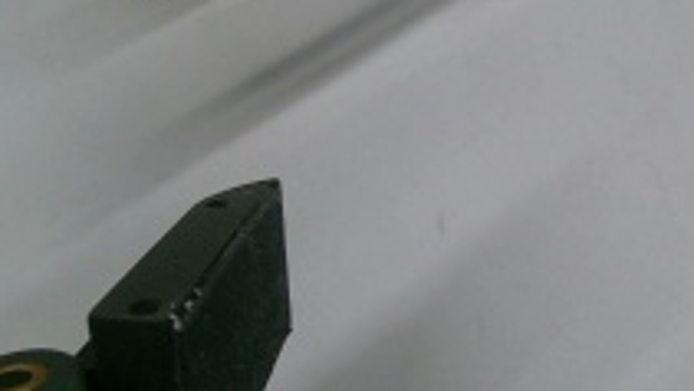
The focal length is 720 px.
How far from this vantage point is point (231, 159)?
164 millimetres

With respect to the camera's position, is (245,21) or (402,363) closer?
(402,363)

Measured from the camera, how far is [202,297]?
0.246 ft

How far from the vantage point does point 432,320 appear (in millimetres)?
145

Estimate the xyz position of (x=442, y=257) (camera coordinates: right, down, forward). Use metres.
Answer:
(0.021, 0.013, 0.151)

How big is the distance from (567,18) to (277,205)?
11.6 centimetres

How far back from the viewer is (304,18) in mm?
182

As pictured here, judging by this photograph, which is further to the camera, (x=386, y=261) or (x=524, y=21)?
(x=524, y=21)

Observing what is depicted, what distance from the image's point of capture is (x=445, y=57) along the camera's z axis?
0.176 m

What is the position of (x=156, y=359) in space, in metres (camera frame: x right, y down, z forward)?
(-0.018, 0.016, 0.070)

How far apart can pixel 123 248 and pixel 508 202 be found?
0.082m

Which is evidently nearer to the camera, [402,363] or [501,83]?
[402,363]

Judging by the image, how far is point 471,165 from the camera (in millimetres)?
162

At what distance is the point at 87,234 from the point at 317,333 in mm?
53

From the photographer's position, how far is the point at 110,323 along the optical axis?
0.233 feet

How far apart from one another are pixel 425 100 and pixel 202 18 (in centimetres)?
5.9

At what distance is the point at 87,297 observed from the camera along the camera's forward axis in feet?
0.492

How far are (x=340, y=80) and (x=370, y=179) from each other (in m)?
0.028

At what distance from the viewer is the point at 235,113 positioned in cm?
17.0

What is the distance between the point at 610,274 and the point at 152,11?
0.413 feet

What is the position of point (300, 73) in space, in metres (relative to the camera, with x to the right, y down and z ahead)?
(-0.010, -0.029, 0.175)
